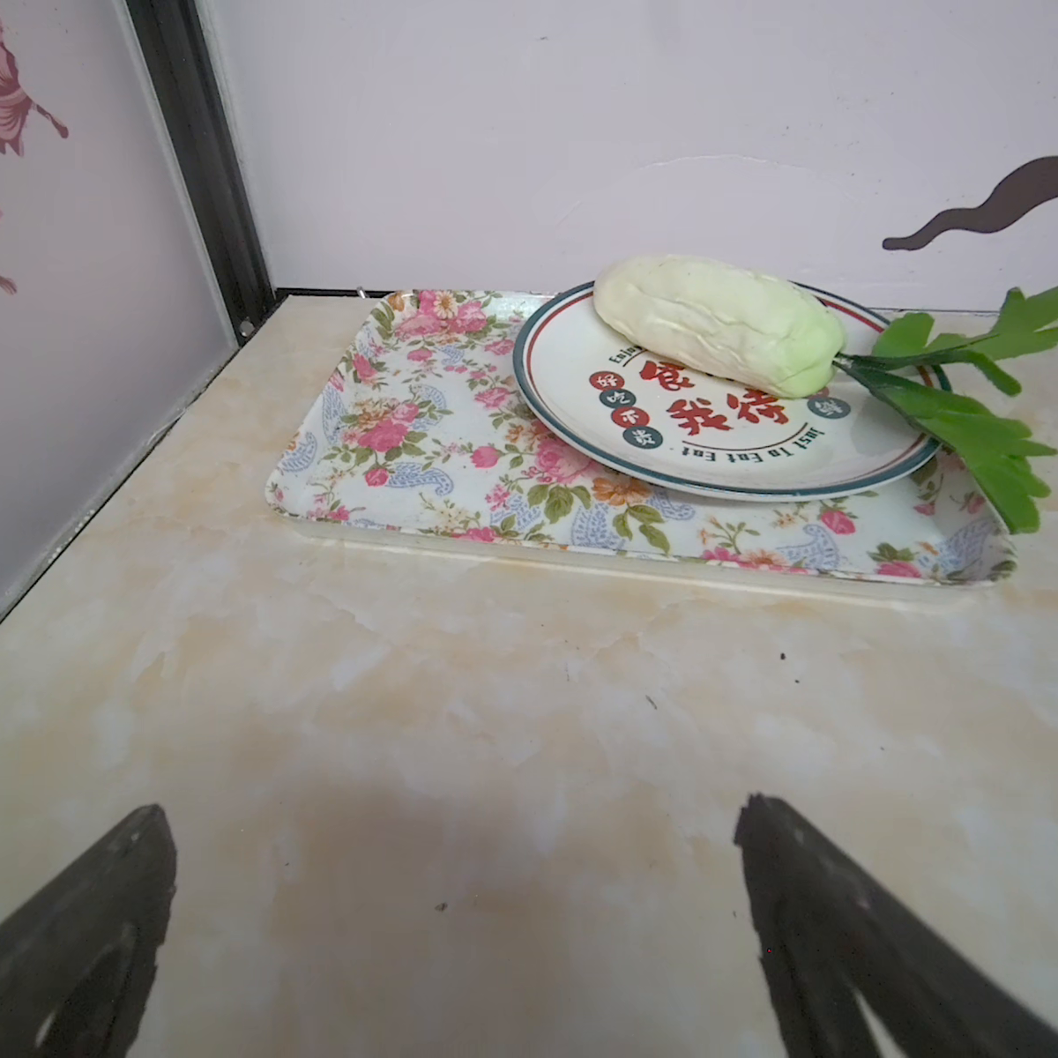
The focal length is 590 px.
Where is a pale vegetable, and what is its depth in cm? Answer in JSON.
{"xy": [712, 321], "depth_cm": 28.8}
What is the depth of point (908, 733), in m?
0.183
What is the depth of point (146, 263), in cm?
40.5
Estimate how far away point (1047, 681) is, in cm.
19.2
